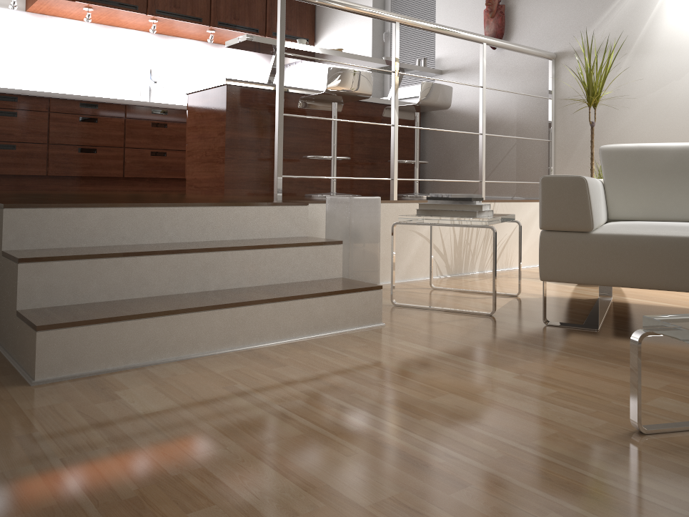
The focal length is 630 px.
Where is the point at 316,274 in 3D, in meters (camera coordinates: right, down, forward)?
(-0.11, 0.06, 2.54)

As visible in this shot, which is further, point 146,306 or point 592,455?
point 146,306

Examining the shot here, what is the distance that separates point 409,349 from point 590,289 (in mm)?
1674

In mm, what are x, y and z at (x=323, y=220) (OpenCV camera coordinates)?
(-106, -191, 3148)

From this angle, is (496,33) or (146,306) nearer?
(146,306)

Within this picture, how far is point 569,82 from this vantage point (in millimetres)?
4207

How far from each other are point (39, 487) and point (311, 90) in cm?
374

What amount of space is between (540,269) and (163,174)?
13.7 feet

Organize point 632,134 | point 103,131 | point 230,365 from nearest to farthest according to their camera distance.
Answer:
point 230,365, point 632,134, point 103,131

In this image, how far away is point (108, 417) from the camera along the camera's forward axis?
1481mm

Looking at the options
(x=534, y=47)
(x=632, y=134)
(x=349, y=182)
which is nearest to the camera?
(x=632, y=134)

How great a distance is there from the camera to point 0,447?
1.32 m

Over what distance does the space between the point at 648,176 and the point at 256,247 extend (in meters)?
1.71

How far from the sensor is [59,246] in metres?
2.16

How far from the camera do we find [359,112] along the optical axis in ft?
15.9

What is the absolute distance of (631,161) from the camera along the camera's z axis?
107 inches

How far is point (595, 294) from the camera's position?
3.21m

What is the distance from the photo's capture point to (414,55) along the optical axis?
18.2ft

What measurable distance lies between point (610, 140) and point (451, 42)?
1.66 meters

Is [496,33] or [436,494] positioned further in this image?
[496,33]

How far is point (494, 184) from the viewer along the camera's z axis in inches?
189

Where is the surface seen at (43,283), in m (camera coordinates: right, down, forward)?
(-0.90, 0.07, 1.91)

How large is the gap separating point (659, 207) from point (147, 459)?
229 centimetres
